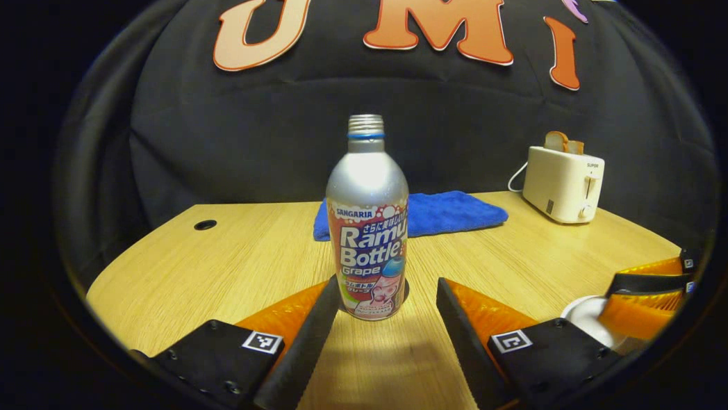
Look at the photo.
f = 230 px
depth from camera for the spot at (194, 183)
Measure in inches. The depth is 19 in.
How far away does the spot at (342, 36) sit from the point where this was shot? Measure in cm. I'd estimate 34 cm.
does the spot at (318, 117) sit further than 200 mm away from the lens yes
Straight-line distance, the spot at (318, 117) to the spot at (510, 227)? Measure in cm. Best guess: 45 cm.
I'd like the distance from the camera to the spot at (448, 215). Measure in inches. 14 in, roughly.
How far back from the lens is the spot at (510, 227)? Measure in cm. About 34 cm.
